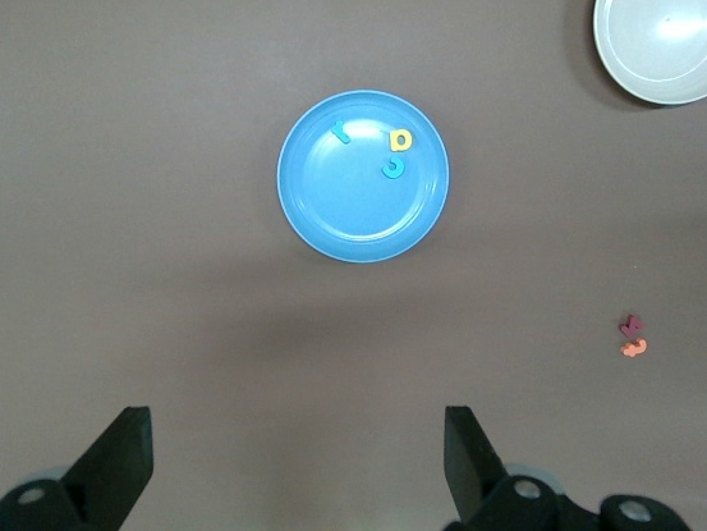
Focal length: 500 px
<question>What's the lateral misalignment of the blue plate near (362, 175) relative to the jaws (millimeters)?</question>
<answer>46 to the right</answer>
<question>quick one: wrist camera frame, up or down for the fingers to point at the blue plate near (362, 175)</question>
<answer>up</answer>
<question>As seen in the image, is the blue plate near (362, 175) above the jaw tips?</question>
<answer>yes</answer>
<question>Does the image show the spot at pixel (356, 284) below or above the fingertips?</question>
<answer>above</answer>
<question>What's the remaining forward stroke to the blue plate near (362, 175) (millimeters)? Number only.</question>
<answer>430</answer>
